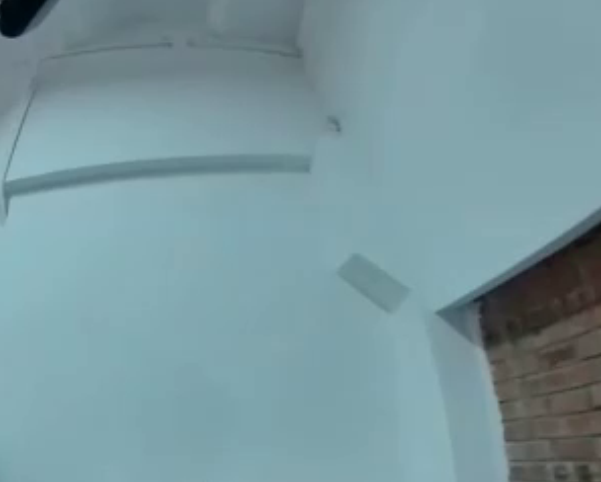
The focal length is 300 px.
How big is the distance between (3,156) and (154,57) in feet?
3.250

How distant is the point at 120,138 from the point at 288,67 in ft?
3.442

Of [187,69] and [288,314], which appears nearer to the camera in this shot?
[288,314]

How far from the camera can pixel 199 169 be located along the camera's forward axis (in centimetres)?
124.9

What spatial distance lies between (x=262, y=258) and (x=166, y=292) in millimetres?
354

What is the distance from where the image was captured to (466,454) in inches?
29.26

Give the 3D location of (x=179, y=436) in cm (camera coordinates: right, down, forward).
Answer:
(-31.8, 53.2, 67.7)

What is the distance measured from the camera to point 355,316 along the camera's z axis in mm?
1058

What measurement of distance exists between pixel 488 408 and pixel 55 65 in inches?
102.60

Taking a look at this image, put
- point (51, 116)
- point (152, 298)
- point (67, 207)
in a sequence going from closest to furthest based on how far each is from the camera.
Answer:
1. point (152, 298)
2. point (67, 207)
3. point (51, 116)

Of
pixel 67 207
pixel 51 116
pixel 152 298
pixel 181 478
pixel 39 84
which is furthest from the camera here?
pixel 39 84

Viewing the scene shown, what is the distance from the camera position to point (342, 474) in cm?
74.8

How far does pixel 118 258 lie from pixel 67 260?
0.191 metres

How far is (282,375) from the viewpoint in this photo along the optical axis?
0.869 meters

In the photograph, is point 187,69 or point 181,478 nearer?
point 181,478

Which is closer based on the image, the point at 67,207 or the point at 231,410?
the point at 231,410

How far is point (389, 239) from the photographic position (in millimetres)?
1077

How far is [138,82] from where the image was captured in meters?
1.426

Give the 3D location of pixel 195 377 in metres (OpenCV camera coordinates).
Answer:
(-0.297, 0.391, 0.788)

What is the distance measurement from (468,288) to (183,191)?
1.029 metres

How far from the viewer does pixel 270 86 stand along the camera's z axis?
1.615 meters

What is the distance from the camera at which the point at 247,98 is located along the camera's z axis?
4.941 ft

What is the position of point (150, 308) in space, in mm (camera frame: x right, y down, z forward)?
(-467, 199, 869)
